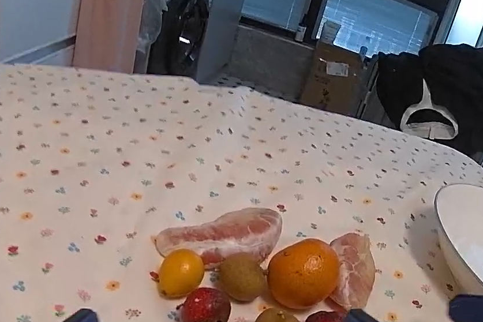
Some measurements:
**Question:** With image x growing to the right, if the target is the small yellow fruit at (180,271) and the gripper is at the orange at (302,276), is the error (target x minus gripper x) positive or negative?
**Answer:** negative

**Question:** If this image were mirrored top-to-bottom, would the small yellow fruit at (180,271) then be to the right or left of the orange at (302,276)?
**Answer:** left

